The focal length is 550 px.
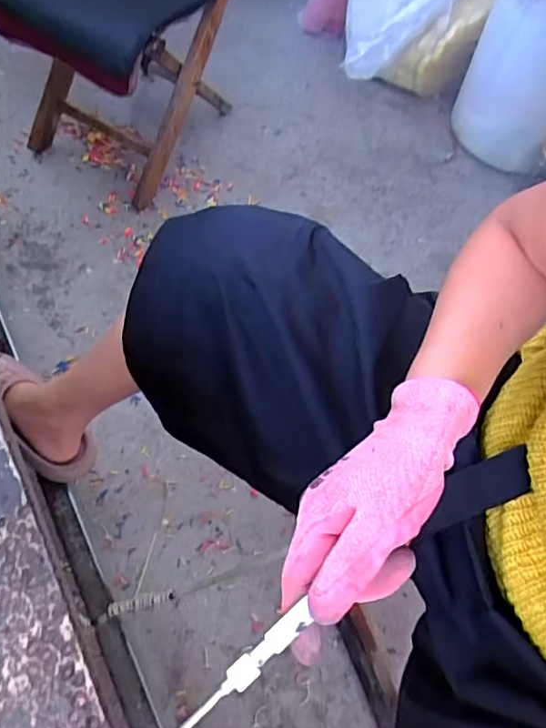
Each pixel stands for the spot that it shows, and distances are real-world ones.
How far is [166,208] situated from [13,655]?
0.982m

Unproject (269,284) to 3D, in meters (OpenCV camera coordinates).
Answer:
(-0.003, -0.072, 0.495)

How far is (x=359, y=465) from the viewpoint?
0.997ft

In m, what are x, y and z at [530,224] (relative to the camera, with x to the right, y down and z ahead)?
(0.180, -0.099, 0.395)

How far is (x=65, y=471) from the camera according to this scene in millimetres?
732

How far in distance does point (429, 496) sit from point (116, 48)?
34.94 inches

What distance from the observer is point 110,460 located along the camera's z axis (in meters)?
0.925

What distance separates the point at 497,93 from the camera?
1219mm

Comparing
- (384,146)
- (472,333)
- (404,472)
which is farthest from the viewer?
(384,146)

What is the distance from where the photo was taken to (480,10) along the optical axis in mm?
1279

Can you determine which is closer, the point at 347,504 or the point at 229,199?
the point at 347,504

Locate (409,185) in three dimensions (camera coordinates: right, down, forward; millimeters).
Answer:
(318, -419, 1293)

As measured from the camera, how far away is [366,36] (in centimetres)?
128.2

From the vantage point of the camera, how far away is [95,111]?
52.34 inches

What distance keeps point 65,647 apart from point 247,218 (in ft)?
1.213

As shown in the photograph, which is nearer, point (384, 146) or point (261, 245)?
point (261, 245)

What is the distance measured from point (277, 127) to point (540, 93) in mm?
570

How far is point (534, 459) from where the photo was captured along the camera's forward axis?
38.6 centimetres

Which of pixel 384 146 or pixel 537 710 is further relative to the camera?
pixel 384 146

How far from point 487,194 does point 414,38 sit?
0.400 metres

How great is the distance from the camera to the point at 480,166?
134.0cm

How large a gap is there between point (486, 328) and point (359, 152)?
108.6 centimetres

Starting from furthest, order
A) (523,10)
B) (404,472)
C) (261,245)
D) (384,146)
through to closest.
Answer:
(384,146)
(523,10)
(261,245)
(404,472)
